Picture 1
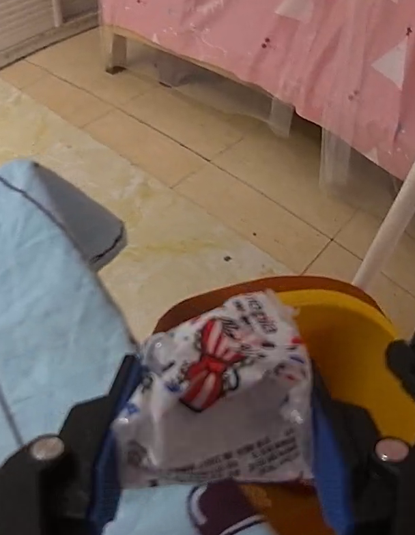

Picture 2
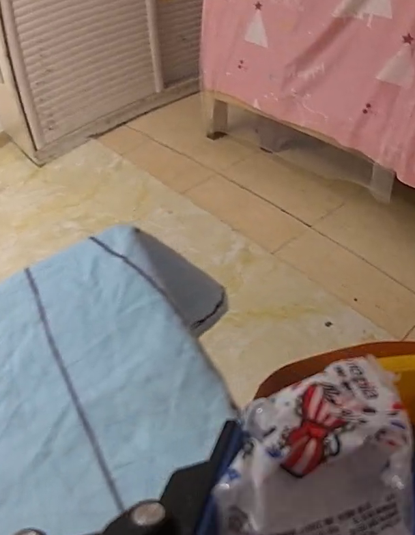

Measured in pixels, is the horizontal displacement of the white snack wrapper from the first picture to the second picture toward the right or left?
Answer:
Right
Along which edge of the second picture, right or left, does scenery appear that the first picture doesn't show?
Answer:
Left
